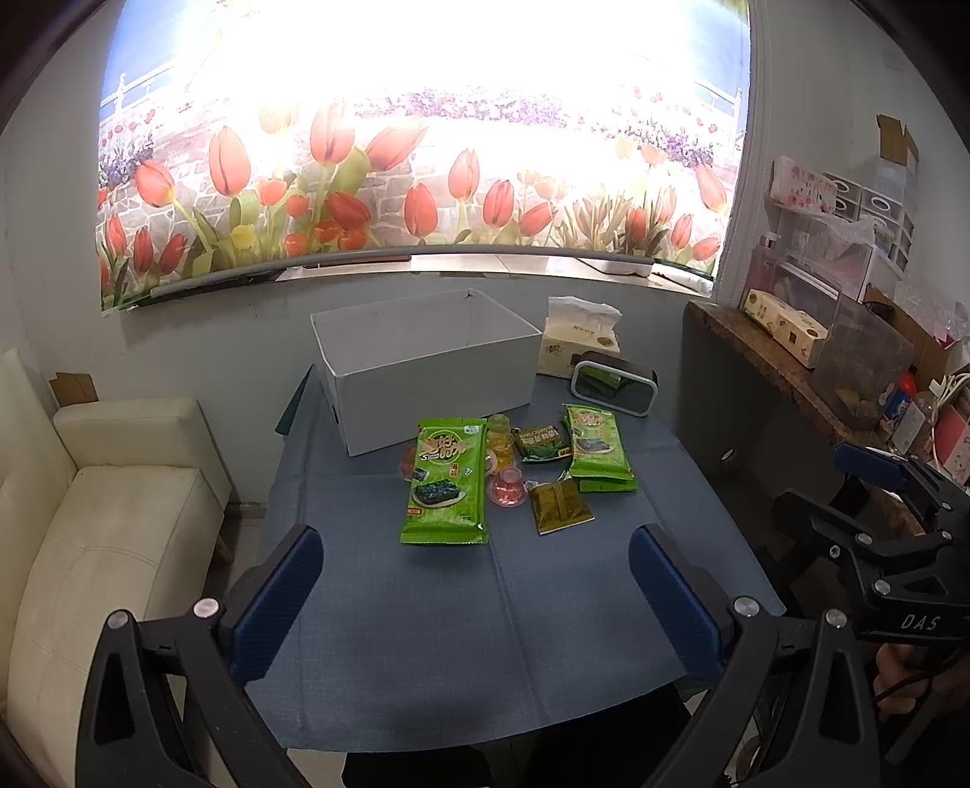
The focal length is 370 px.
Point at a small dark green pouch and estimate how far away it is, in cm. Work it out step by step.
Location: (539, 442)
Endpoints: (516, 447), (567, 441)
Size in pixels = sqrt((567 - 516)**2 + (447 - 441)**2) = 51 px
Real size ~ 6.7 cm
Distance = focal length * real size / size in pixels = 370 * 6.7 / 51 = 48.6 cm
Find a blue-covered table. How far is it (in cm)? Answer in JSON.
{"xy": [504, 630], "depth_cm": 30.0}
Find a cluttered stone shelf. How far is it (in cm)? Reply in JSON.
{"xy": [788, 362], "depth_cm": 58.1}
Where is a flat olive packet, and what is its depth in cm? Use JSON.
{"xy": [560, 506], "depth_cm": 40.1}
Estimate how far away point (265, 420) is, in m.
0.822
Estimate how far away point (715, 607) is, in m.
0.064
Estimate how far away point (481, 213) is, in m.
0.619
